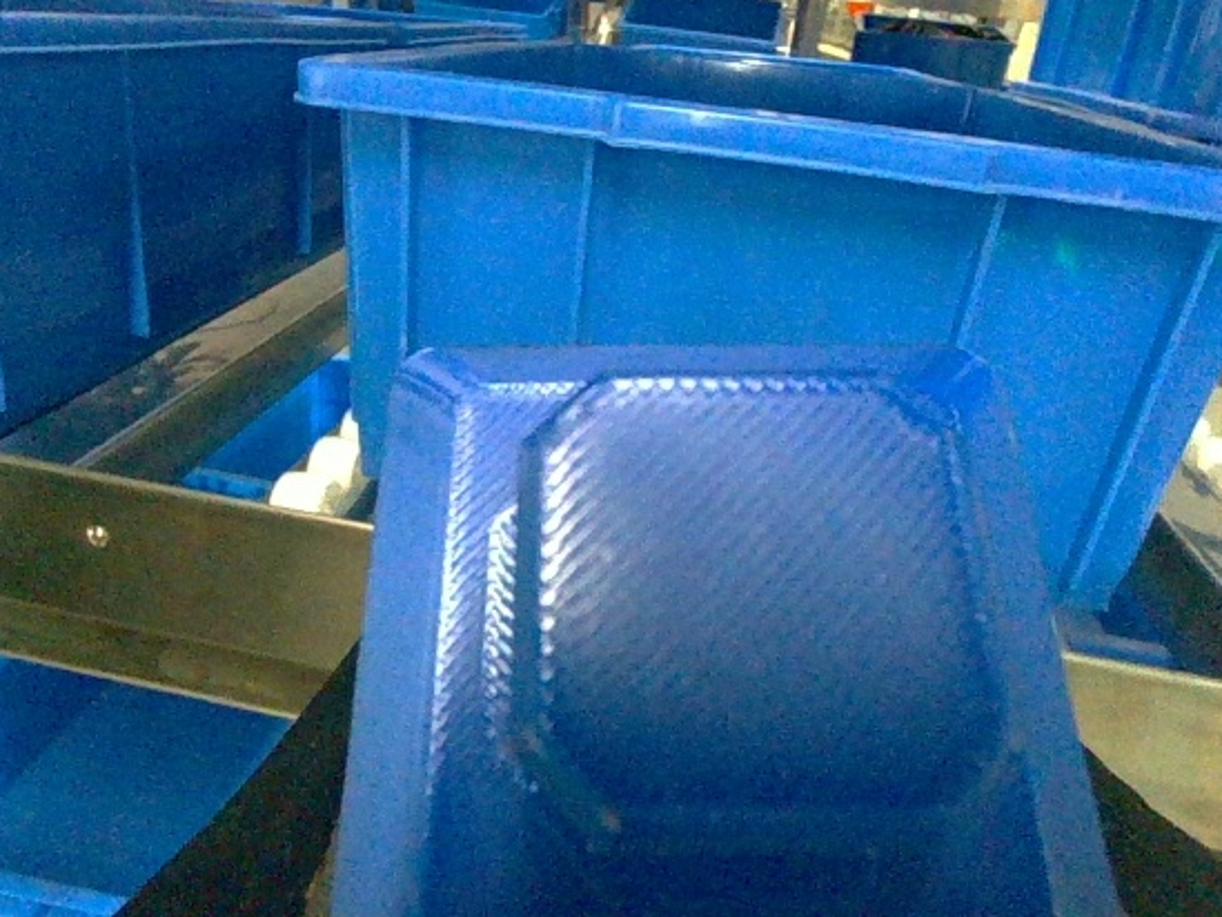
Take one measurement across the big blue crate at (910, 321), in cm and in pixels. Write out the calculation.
Physical size: about 30.6 cm
Edge pixels: (350, 219), (1215, 377)
Size in the image = sqrt((1215 - 350)^2 + (377 - 219)^2) = 879 px
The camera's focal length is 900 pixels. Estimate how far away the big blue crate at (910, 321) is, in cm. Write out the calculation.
Distance from the camera = focal length * physical size / size in the image = 900 * 30.6 / 879 = 31.3 cm
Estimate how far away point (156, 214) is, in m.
0.451
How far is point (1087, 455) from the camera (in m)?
0.318
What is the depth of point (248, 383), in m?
0.463
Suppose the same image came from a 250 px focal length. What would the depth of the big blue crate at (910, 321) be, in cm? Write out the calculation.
Distance from the camera = focal length * physical size / size in the image = 250 * 30.6 / 879 = 8.7 cm
